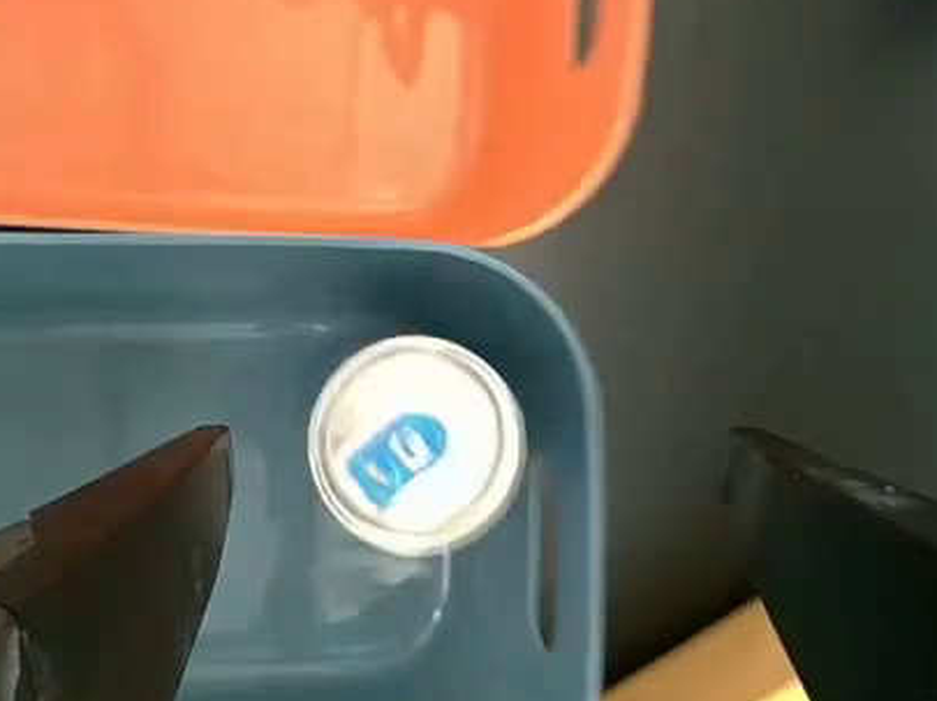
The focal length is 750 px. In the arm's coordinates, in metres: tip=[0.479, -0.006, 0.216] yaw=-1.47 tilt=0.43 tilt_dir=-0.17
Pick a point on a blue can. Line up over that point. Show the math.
Blue can: at (415, 445)
Spot straight below the gripper: (408, 420)
Error right in the picture ≈ 0.001 m
Error up in the picture ≈ -0.006 m
Picture right, in the arm's axes = (cos(yaw), sin(yaw)) = (cos(-1.47), sin(-1.47)) = (0.101, -0.995)
Picture up, in the arm's axes = (-sin(yaw), cos(yaw)) = (0.995, 0.101)
Move = error right · picture right + error up · picture up = 0.001 · (0.101, -0.995) + (-0.006) · (0.995, 0.101) = (-0.006, -0.002) m
Target = tip + move = (0.479, -0.006) + (-0.006, -0.002) = (0.473, -0.008) m
Distance to move = √((-0.006)² + (-0.002)²) = 0.006 m
Lined up already (within 0.02 m)? 0.006 < 0.02, so yes
